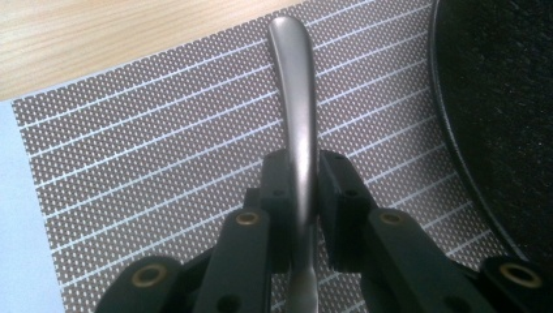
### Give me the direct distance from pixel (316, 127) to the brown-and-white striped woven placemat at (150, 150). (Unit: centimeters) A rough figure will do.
About 7 cm apart.

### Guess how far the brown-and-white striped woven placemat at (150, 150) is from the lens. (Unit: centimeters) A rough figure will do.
I'd estimate 11 cm.

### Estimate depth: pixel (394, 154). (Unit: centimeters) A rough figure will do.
Approximately 12 cm.

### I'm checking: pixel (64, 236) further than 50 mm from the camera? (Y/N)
Y.

